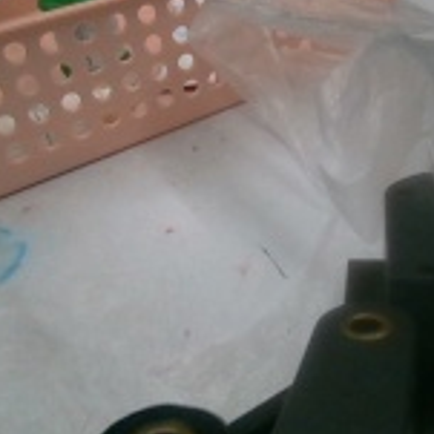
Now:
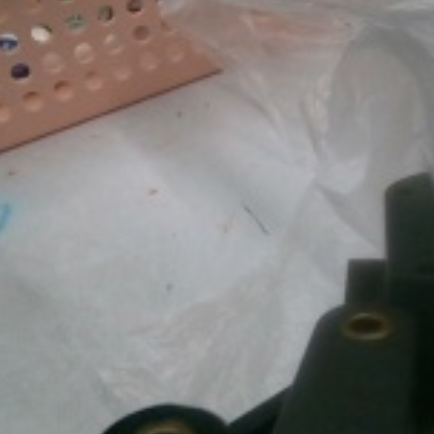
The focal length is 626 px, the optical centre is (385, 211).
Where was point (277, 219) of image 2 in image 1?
[296, 261]
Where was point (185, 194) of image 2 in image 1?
[202, 233]
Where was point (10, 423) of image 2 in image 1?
out of view
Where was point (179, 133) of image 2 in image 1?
[195, 170]
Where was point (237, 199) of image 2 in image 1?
[254, 239]
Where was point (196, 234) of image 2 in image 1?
[215, 276]
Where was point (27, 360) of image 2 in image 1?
[45, 410]
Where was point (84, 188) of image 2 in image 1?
[101, 227]
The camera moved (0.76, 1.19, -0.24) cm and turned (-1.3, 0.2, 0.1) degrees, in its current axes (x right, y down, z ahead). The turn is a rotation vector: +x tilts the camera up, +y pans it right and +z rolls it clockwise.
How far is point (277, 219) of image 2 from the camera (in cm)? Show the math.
In image 1: (296, 261)
Lens distortion: small
Without the rotation = (296, 261) rotated by (1.3, -0.2, -0.1) degrees = (294, 247)
Disparity in y = 247 - 219 = 28 px
Pixels from centre = 247 - 211 = 36 px
Depth = (focal length · move down - pixels from centre · move ahead) / disparity = (626 · 1.19 - 36 · (-0.24)) / 28 = (744.94 - (-8.64)) / 28 = 753.58 / 28 = 26.9 cm
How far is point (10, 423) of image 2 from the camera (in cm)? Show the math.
In image 1: out of view, so can't triangulate
Estimated depth ≈ 20.1 cm
